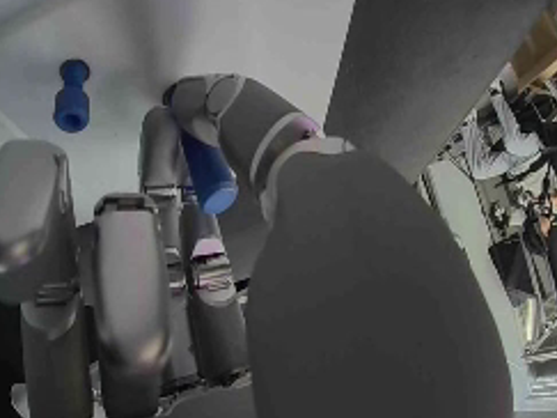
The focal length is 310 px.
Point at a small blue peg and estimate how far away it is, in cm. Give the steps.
Position in the image: (74, 93)
Edges: (71, 60), (71, 132)
Size in the image = 132 − 60 = 72 px
True size ≈ 2.2 cm
Distance = focal length × true size ÷ size in the image = 310 × 2.2 ÷ 72 = 9.5 cm
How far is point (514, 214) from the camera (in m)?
2.119
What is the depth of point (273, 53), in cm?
14.0
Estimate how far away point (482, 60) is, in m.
0.195
